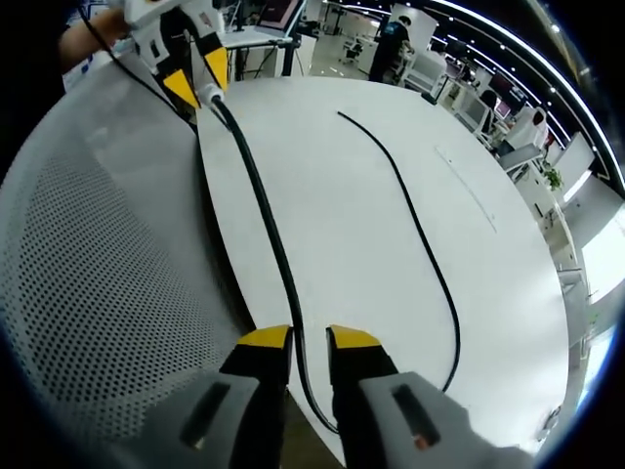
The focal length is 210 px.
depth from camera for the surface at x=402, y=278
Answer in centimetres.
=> In this image, the depth of the surface at x=402, y=278 is roughly 26.0 cm.
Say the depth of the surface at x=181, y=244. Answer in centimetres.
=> From the viewpoint of this photo, the surface at x=181, y=244 is 18.4 cm away.
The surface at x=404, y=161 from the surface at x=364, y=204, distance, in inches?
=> The direct distance between the surface at x=404, y=161 and the surface at x=364, y=204 works out to 7.4 in.
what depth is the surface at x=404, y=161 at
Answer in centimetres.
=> The range from the camera to the surface at x=404, y=161 is 39.5 cm.
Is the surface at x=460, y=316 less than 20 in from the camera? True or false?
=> true
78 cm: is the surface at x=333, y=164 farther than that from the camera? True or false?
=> false
